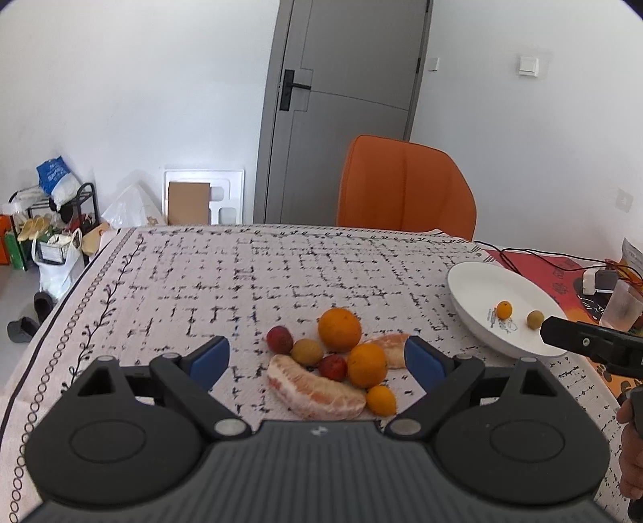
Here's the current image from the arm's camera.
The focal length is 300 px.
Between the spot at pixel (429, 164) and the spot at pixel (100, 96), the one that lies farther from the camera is the spot at pixel (100, 96).
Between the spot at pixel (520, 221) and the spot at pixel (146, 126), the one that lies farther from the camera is the spot at pixel (146, 126).
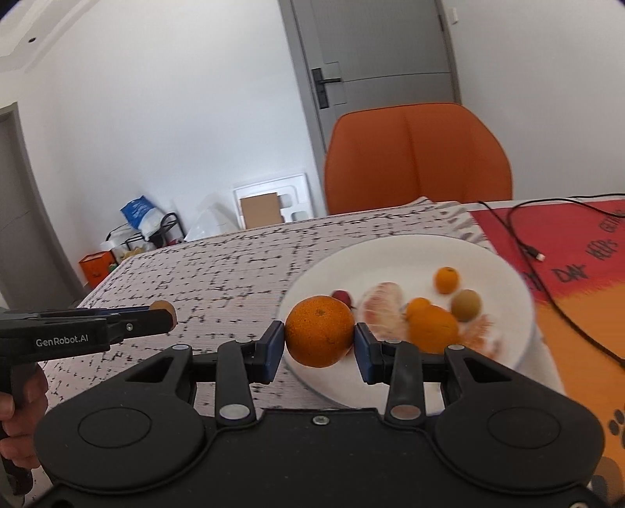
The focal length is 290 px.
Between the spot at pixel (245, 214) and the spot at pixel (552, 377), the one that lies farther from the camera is the spot at pixel (245, 214).
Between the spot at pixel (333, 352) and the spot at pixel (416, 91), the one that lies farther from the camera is the spot at pixel (416, 91).
